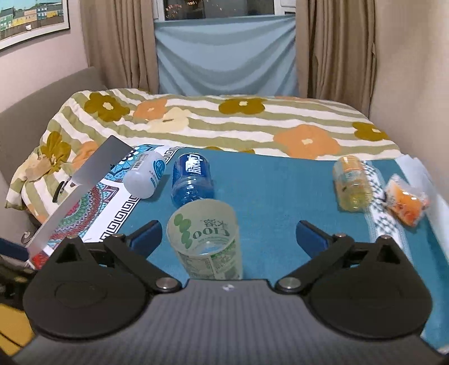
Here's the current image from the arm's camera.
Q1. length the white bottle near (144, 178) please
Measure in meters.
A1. 0.093 m

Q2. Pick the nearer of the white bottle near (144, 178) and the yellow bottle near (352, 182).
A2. The yellow bottle

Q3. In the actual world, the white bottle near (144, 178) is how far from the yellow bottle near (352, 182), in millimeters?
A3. 331 mm

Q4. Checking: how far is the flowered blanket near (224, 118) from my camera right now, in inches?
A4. 40.7 in

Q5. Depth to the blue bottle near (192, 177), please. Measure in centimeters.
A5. 29.9 cm

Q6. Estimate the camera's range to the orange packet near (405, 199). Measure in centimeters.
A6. 24.0 cm

